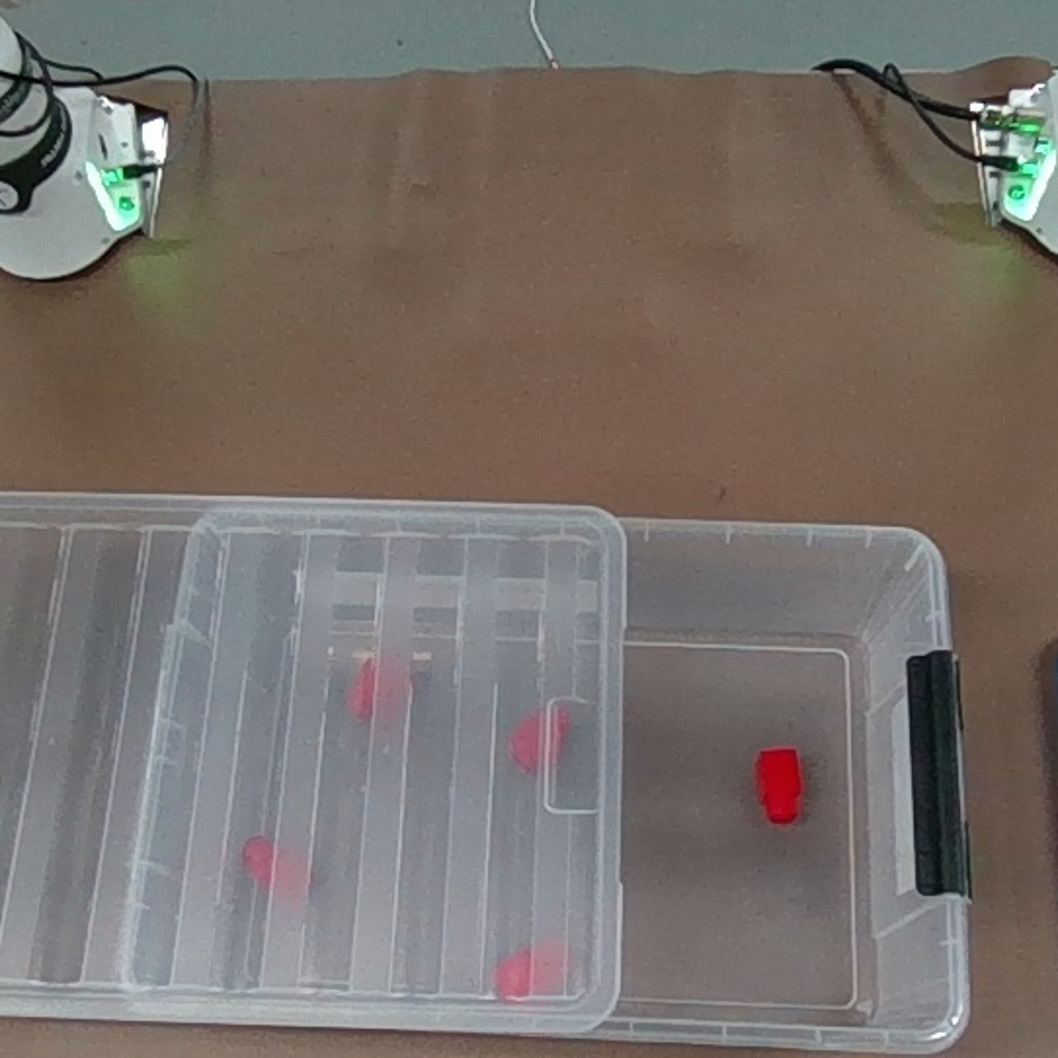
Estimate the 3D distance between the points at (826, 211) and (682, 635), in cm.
50.6
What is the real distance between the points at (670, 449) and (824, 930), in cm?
47.7
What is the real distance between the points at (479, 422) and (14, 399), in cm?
46.7
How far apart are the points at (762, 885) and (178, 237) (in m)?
0.893
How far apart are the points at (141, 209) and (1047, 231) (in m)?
0.939
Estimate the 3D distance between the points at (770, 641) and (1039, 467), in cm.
32.1
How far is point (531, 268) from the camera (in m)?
1.286
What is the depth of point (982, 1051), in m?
1.023
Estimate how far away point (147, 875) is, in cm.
90.0
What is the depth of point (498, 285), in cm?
127.8
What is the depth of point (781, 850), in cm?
108.3
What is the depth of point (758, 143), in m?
1.339
